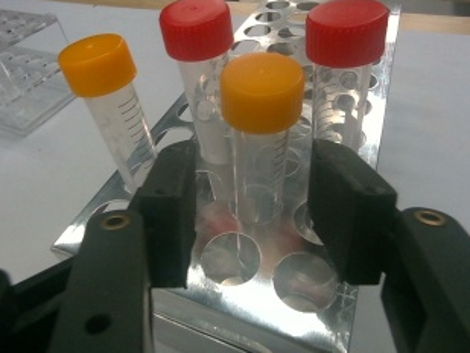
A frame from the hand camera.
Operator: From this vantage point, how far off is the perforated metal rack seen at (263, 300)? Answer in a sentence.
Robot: The perforated metal rack seen at (263, 300) sits about 98 millimetres away.
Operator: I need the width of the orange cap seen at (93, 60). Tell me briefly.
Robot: About 19 millimetres across.
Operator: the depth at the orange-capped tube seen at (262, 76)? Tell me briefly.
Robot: 78 millimetres, roughly.
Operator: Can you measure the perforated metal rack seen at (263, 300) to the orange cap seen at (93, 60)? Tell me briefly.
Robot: roughly 85 millimetres
